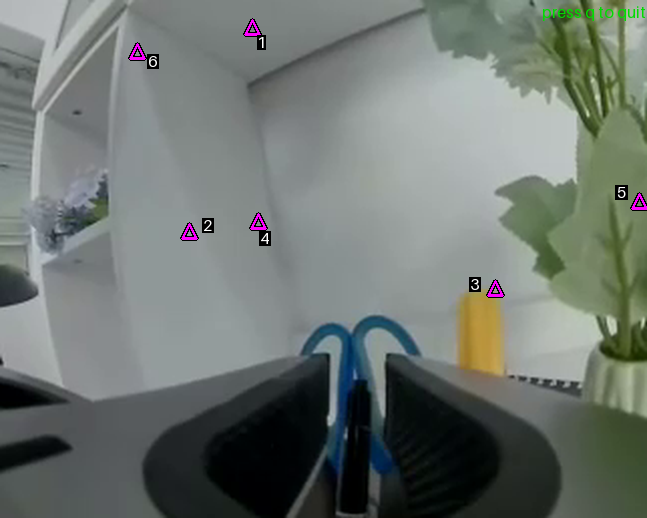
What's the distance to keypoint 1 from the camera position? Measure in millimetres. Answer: 331 millimetres.
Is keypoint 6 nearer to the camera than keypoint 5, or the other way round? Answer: Keypoint 5.
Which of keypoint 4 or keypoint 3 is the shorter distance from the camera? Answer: Keypoint 3.
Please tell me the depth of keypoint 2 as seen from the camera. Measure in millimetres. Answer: 324 millimetres.
